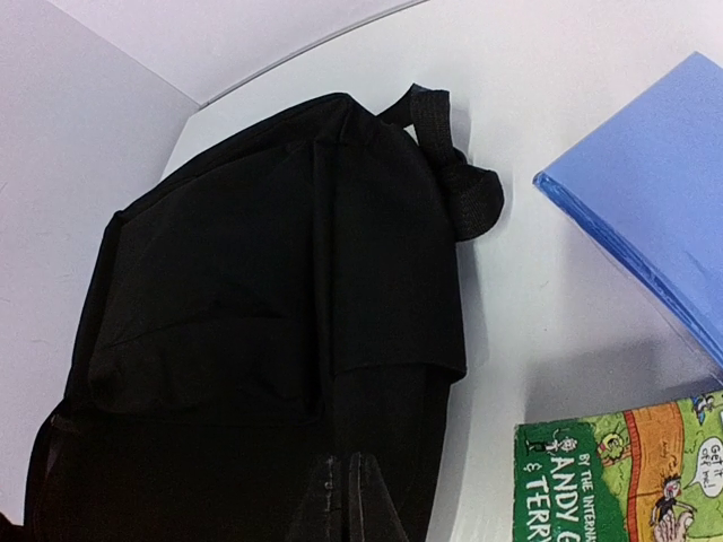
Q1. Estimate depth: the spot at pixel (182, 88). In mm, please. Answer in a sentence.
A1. It's about 656 mm away.

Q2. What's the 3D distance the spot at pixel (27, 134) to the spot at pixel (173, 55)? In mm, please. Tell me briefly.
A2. Looks like 288 mm.

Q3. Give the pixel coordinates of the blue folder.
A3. (655, 216)

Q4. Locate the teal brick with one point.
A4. I can't find the teal brick in this picture.

